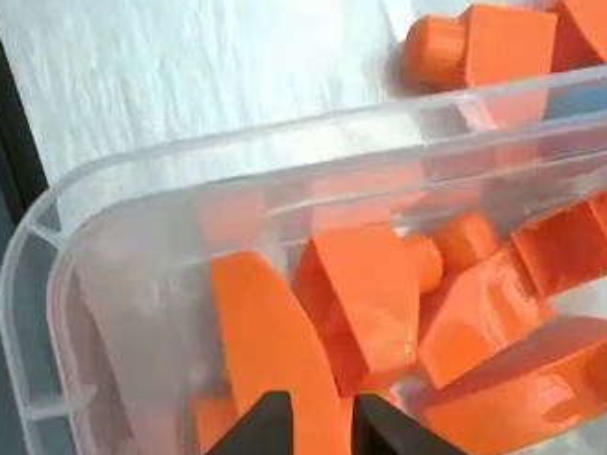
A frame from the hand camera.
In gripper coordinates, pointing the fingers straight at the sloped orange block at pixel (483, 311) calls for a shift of 80 mm right and 31 mm down.
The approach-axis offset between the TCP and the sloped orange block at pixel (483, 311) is 141 mm.
